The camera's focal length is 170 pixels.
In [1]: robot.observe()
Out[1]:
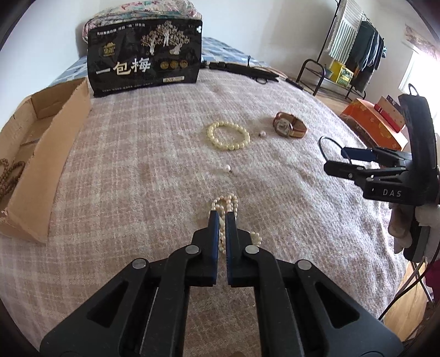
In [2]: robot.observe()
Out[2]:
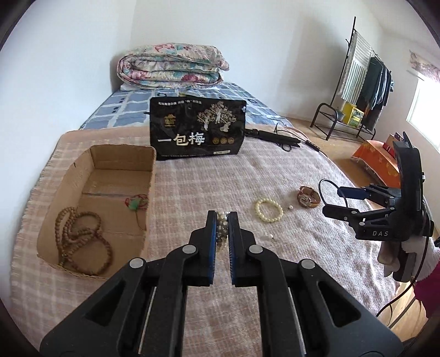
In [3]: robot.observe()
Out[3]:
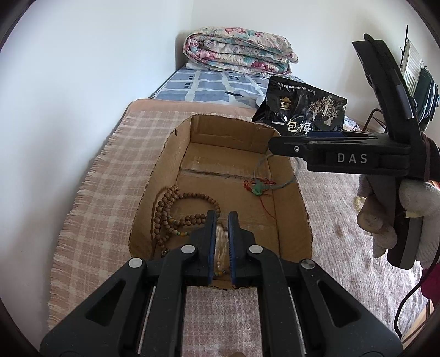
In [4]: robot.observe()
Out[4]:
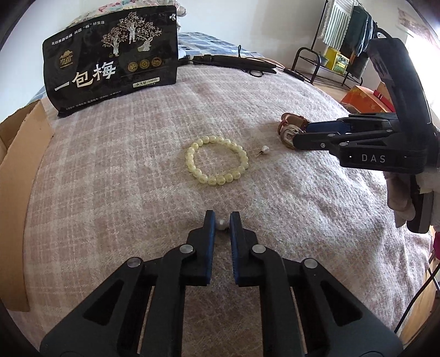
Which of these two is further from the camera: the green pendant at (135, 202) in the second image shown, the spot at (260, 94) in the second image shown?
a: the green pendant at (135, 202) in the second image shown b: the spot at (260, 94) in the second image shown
b
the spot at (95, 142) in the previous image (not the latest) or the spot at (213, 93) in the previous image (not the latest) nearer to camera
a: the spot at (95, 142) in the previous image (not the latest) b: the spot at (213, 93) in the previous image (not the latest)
a
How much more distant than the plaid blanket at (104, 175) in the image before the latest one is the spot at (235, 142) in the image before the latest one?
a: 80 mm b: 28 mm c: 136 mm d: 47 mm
a
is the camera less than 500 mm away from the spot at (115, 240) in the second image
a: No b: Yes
b
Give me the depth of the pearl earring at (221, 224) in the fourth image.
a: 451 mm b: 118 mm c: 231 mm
b
